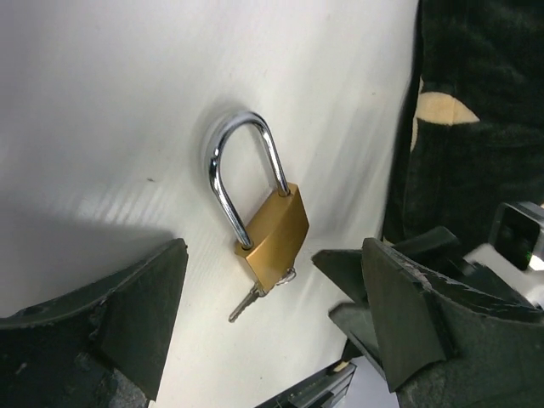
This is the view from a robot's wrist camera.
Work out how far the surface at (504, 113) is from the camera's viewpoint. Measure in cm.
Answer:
36
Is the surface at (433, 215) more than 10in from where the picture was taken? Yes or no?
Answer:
yes
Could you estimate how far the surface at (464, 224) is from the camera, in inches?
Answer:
17
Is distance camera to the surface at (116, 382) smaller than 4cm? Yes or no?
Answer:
no
